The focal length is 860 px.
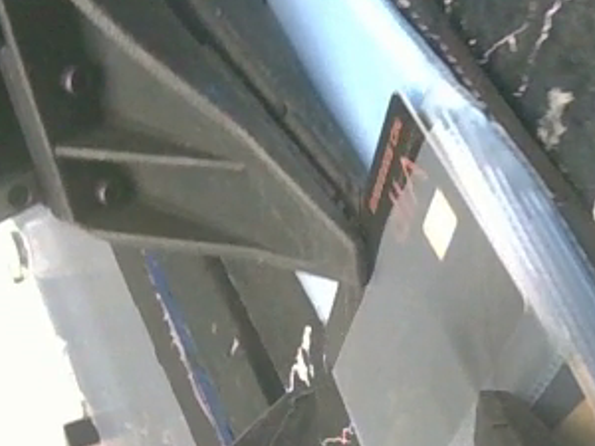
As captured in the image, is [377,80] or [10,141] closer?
[377,80]

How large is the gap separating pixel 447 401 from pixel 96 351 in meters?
0.564

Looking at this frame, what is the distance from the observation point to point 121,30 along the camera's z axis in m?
0.182

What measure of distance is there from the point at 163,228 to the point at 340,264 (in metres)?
0.051

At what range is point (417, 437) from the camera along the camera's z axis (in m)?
0.182

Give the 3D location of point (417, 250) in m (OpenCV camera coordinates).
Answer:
(0.024, 0.006, 0.167)

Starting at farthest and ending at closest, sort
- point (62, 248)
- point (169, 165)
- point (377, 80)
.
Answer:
point (62, 248) → point (169, 165) → point (377, 80)

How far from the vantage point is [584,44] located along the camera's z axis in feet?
0.427

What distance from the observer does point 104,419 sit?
0.779 m

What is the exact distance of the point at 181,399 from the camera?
1.464 ft

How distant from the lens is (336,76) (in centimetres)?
18.7

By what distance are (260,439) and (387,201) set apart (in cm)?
7.2

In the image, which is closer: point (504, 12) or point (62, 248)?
point (504, 12)

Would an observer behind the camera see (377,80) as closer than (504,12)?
No

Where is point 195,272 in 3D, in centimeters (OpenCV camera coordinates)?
(-4.4, 2.3, 38.9)

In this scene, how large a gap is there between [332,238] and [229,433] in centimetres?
22.6

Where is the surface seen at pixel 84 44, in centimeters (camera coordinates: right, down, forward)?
(-4.7, -3.9, 20.4)

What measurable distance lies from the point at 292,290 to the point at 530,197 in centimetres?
13.8

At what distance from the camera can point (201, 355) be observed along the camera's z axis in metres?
0.403

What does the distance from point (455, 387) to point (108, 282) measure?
0.426 metres

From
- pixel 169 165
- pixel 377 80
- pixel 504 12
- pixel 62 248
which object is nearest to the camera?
pixel 504 12

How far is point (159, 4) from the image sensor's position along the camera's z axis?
18.8 centimetres

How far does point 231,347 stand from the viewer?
0.361 meters
